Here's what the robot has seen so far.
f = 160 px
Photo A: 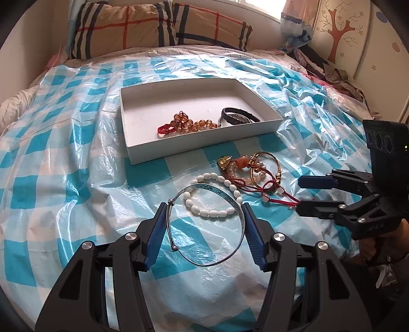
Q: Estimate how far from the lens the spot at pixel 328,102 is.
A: About 44.3 centimetres
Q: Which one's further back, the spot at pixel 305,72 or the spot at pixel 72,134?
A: The spot at pixel 305,72
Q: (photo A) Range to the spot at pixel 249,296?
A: About 9.2 centimetres
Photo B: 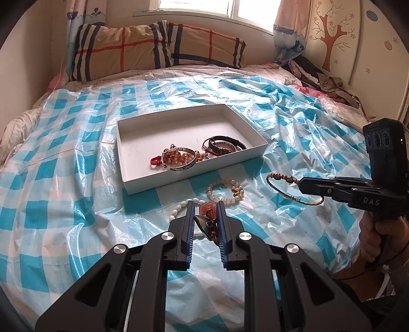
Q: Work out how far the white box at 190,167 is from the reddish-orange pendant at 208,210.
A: About 11.5 centimetres
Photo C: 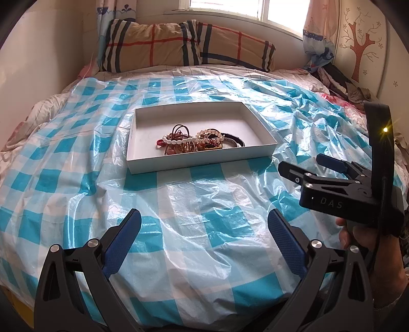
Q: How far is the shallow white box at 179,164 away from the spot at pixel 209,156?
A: About 5.5 centimetres
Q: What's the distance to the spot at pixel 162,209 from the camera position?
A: About 21.1 centimetres
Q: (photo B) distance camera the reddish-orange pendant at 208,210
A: About 13.0 centimetres
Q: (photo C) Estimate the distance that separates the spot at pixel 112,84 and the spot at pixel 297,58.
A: About 143.6 centimetres
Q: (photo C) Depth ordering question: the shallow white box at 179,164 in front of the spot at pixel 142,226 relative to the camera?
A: No
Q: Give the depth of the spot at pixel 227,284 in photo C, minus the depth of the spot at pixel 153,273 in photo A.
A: 2.6 centimetres
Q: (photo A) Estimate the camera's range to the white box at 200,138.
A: About 21.9 centimetres
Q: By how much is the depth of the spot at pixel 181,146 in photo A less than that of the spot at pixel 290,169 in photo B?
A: 9.0 centimetres
